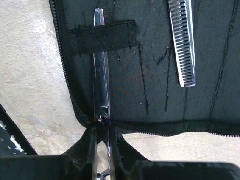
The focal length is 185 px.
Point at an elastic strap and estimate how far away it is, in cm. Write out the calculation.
Location: (104, 36)
Endpoints: (76, 42), (135, 32)
Apparent span = √((135 - 76)² + (42 - 32)²) = 60 px
Real span ≈ 3.8 cm
Distance from the camera = focal length · real span / apparent span = 185 · 3.8 / 60 = 11.7 cm
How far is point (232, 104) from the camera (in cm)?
14.3
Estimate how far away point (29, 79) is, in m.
0.132
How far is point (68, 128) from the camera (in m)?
0.155
